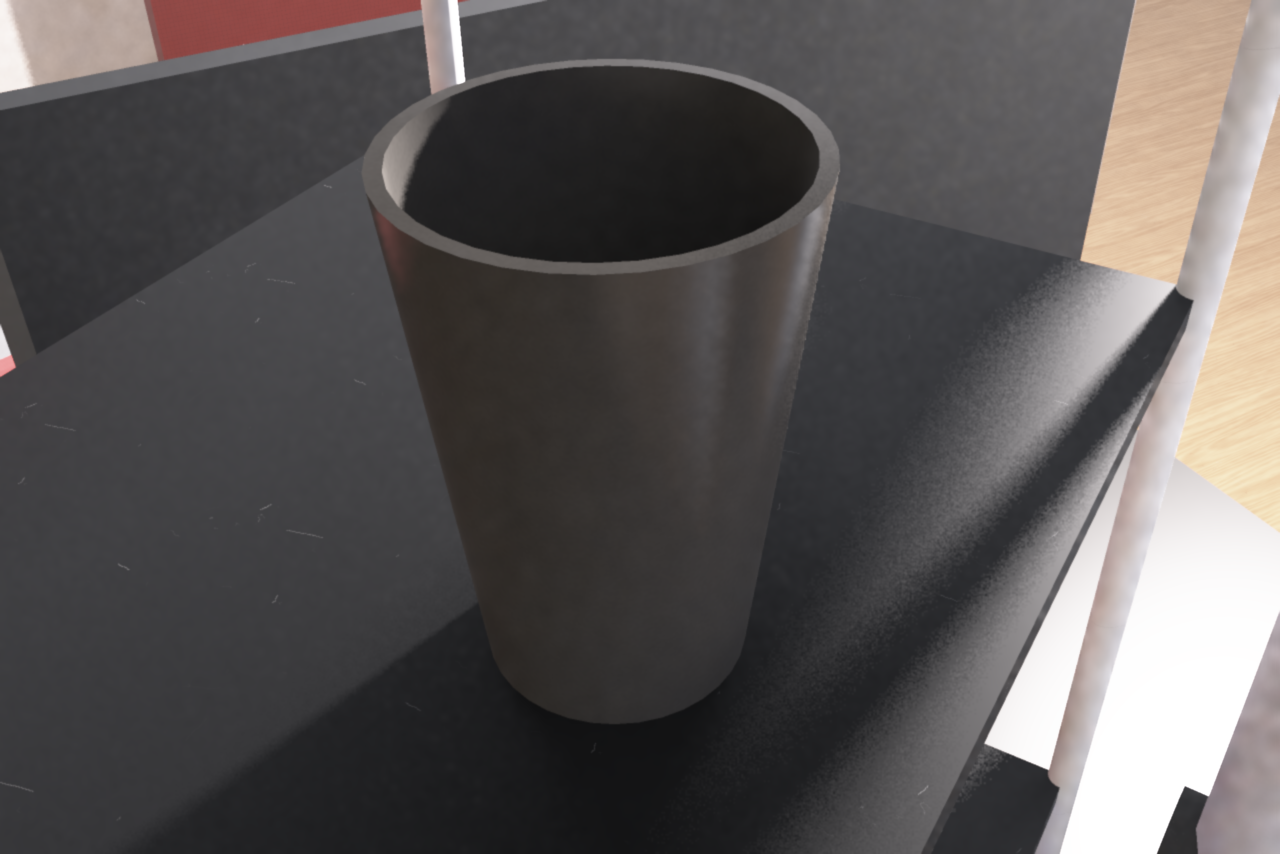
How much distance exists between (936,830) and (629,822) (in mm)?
53

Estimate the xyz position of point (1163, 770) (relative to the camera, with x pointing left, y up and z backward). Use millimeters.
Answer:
(-290, -191, -754)

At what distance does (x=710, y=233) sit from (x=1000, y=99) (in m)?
0.70

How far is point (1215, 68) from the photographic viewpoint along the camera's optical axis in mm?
3767

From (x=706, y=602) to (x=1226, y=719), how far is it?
2.142 feet

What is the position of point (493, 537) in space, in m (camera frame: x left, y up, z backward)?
(0.024, -0.018, -0.224)

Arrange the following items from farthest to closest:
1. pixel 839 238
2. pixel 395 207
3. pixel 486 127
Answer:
1. pixel 839 238
2. pixel 486 127
3. pixel 395 207

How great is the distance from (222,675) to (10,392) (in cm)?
12.0

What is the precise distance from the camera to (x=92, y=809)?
0.24 meters

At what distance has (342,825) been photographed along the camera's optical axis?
232 millimetres

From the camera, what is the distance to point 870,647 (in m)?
0.26

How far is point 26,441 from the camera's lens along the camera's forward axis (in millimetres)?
319

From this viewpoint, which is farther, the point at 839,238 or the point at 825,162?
the point at 839,238

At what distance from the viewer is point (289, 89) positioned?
2.137 ft

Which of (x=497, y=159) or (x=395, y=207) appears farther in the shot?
(x=497, y=159)

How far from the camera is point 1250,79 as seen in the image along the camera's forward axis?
0.32 metres

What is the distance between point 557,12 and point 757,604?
1.629ft

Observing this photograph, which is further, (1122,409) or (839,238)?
(839,238)

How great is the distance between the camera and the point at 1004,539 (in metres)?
0.29

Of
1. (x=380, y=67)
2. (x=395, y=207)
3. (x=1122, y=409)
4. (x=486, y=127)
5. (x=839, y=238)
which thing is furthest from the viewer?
(x=380, y=67)

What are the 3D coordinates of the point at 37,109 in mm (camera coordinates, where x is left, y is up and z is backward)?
(266, 140, -601)

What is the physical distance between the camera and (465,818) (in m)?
0.23

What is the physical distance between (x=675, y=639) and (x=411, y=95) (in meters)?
0.51
